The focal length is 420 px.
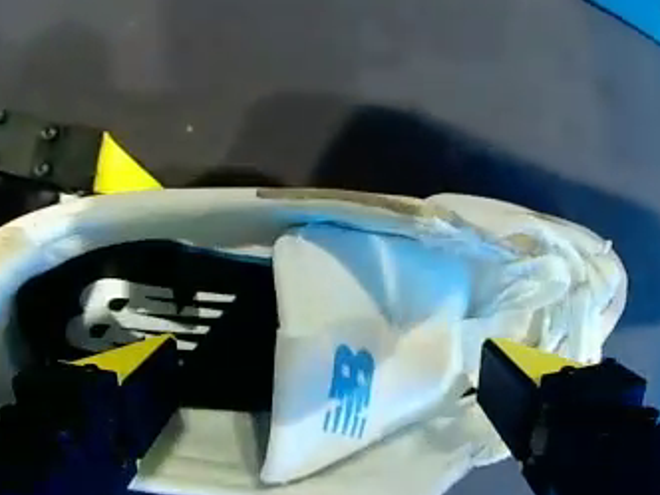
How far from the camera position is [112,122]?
0.16 metres

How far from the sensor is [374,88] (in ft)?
0.66

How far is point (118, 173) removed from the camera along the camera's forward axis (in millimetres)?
126

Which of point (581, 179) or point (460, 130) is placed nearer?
point (460, 130)

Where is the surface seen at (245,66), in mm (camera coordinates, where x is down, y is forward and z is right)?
(-85, 182, -40)

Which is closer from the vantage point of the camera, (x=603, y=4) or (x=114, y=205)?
(x=114, y=205)

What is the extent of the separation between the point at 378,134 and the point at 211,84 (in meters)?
0.09

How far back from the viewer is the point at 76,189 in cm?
11.6

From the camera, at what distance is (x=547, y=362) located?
0.09 metres

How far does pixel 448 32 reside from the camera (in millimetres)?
215

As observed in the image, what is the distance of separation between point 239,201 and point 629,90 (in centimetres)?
35.0

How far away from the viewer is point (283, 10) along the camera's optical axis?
0.610 ft

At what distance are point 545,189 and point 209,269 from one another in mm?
206

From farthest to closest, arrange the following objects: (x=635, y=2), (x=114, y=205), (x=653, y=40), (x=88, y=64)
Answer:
(x=653, y=40) > (x=635, y=2) > (x=88, y=64) > (x=114, y=205)

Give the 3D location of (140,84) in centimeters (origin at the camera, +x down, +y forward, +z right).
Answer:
(-7.2, 16.7, -8.8)

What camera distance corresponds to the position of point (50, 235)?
85mm

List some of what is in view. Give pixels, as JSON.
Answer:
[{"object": "tongue", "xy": [352, 299]}]

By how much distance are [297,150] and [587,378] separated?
15.4 centimetres
